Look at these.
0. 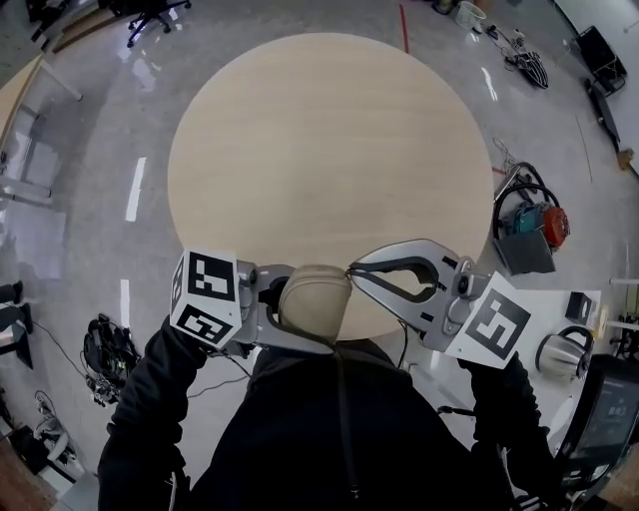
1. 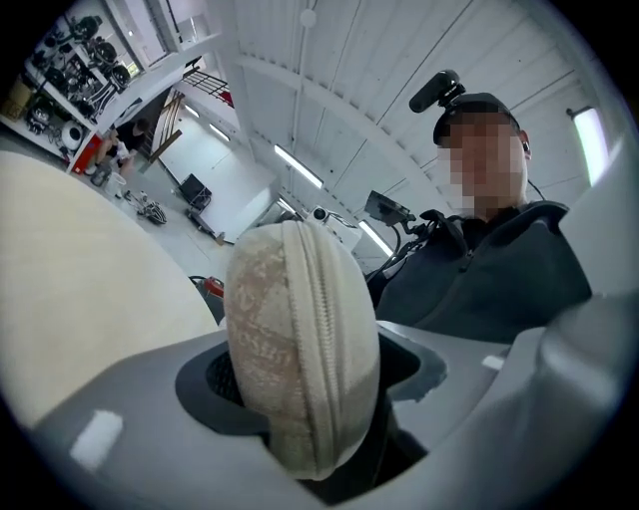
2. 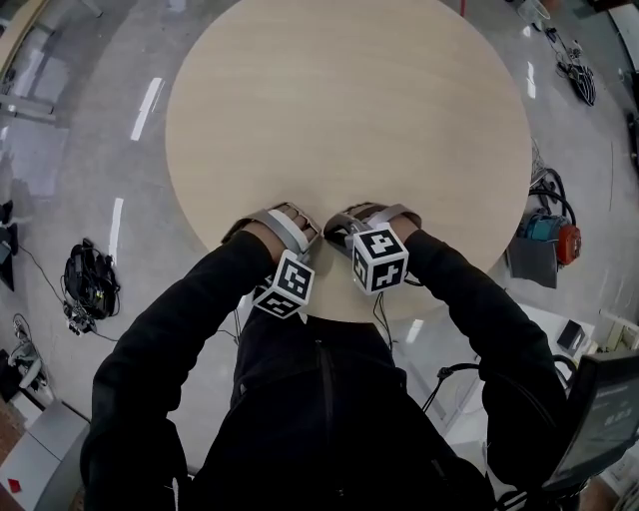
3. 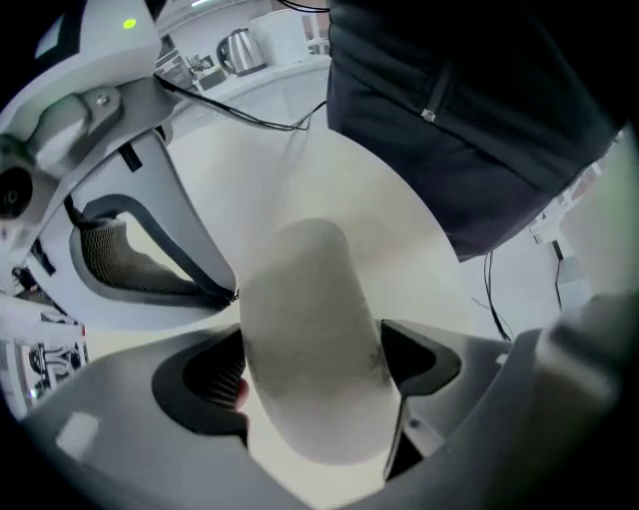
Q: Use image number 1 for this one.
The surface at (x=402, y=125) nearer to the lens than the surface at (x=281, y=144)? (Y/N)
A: Y.
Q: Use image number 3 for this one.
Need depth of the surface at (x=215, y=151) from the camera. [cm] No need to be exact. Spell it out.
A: Nineteen centimetres.
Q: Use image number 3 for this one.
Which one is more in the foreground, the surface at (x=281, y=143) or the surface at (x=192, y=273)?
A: The surface at (x=192, y=273).
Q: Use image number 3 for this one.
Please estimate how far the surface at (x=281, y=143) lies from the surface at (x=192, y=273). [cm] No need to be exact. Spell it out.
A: Eighteen centimetres.
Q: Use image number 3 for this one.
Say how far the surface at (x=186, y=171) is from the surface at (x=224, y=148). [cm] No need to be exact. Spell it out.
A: Eight centimetres.
